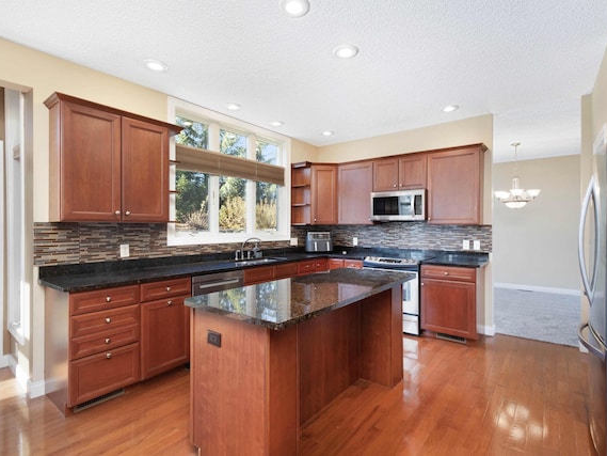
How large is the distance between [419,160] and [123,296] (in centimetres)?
361

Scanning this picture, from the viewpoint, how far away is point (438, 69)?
2766mm

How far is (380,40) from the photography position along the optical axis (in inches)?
91.8

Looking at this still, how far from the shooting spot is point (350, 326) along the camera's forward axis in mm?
2607

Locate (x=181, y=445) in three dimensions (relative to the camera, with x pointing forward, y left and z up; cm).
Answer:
(194, 73, -130)

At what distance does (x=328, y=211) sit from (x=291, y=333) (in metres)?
3.46

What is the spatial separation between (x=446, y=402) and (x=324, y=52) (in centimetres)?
282

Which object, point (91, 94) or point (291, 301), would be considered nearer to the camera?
point (291, 301)

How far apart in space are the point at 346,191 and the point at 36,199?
11.7 ft

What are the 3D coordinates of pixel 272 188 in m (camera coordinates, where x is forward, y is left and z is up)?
(4.91, 0.47, 0.60)

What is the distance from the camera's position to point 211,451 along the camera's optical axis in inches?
67.6

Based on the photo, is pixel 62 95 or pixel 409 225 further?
pixel 409 225

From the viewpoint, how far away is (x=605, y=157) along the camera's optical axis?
156 cm

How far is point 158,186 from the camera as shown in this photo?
9.89 feet

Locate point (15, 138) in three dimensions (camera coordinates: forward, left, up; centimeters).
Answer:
(286, 249, 78)

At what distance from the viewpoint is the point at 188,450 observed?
1908 mm

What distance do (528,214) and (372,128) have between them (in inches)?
166

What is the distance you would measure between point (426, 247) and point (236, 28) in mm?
3491

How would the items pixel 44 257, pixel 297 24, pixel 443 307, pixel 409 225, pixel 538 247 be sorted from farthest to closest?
pixel 538 247
pixel 409 225
pixel 443 307
pixel 44 257
pixel 297 24

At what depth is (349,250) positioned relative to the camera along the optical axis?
205 inches

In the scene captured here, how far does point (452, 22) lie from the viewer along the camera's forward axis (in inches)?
83.3

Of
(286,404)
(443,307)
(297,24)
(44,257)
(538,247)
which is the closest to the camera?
(286,404)

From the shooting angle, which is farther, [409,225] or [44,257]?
[409,225]
